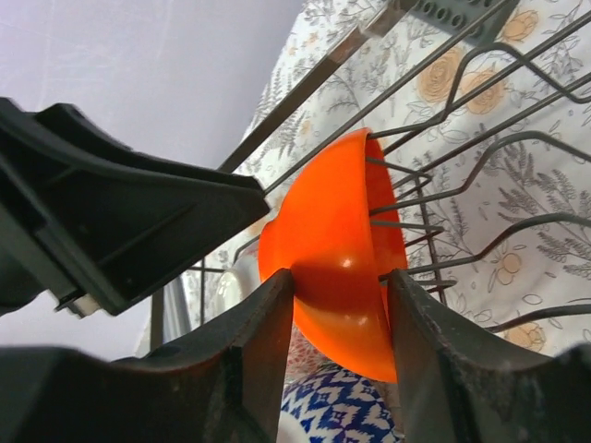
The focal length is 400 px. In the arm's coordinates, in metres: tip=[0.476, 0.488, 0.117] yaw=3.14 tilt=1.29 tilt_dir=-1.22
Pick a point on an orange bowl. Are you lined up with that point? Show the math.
Orange bowl: at (321, 240)
Spot straight below the gripper: (496, 290)
Error right in the image ~ 0.008 m (measured in the arm's xy plane; from this camera angle, the point appears left of the landing spot)
Error up in the image ~ 0.010 m
Image right, in the arm's axes = (cos(yaw), sin(yaw)) = (cos(3.14), sin(3.14)) = (-1.000, 0.002)
Image up, in the arm's axes = (-sin(yaw), cos(yaw)) = (-0.002, -1.000)
Move = error right * image right + error up * image up = 0.008 * (-1.000, 0.002) + 0.010 * (-0.002, -1.000) = (-0.008, -0.010) m
New position = tip + move = (0.476, 0.488) + (-0.008, -0.010) = (0.468, 0.478) m
Length of the move = sqrt((-0.008)**2 + (-0.010)**2) = 0.013 m
Lined up (within 0.02 m)? 0.013 < 0.02, so yes
